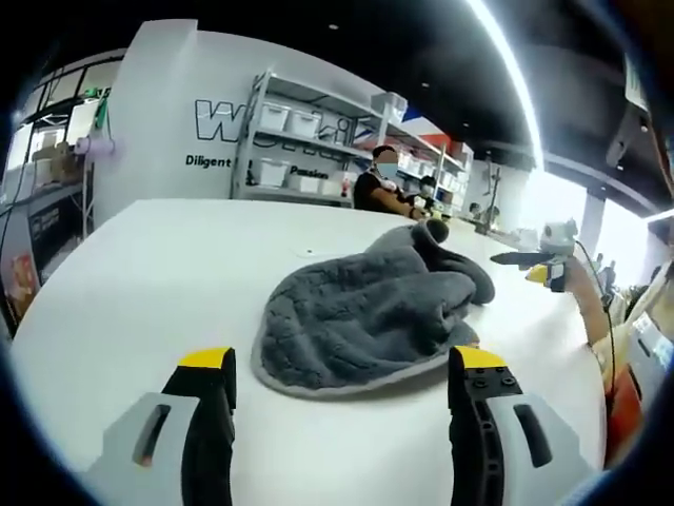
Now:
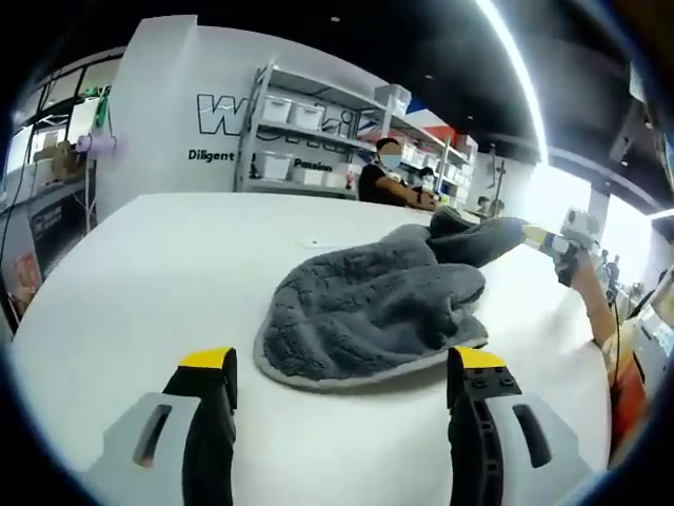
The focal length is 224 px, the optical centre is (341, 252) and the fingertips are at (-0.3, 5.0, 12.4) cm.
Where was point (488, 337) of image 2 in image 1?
[479, 342]
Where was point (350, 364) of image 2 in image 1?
[345, 372]
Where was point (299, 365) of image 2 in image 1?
[297, 375]
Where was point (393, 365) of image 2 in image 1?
[387, 372]
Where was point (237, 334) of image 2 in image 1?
[234, 343]
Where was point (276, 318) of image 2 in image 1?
[273, 328]
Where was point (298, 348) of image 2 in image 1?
[296, 358]
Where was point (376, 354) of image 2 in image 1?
[371, 362]
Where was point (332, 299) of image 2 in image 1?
[326, 308]
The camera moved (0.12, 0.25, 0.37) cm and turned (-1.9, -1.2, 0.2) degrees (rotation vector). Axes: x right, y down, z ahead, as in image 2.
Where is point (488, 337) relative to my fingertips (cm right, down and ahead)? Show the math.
In image 1: (479, 342)
Lens distortion: too large to triangulate
Depth by eye ≈ 17.1 cm
Right of the camera ≈ 14.2 cm
Down from the camera ≈ 8.2 cm
From the fingertips = (right, down, depth) − fingertips = (14.2, 8.2, 17.1) − (-0.3, 5.0, 12.4) = (14.5, 3.2, 4.7) cm
Between the fingers? no
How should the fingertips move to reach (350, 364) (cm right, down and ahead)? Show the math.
In image 1: (345, 372)
Lens distortion: small
Corrected for the turn = (345, 372) rotated by (1.9, 1.2, -0.2) degrees = (350, 363)
Shift in y = 363 − 364 = -1 px, too small to triangulate
Depth by eye ≈ 14.8 cm
Right of the camera ≈ 0.7 cm
Down from the camera ≈ 8.1 cm
From the fingertips = (right, down, depth) − fingertips = (0.7, 8.1, 14.8) − (-0.3, 5.0, 12.4) = (1.0, 3.1, 2.4) cm
Between the fingers? no
